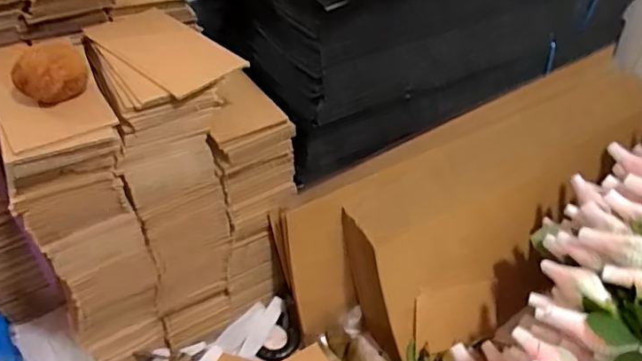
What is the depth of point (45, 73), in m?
0.415
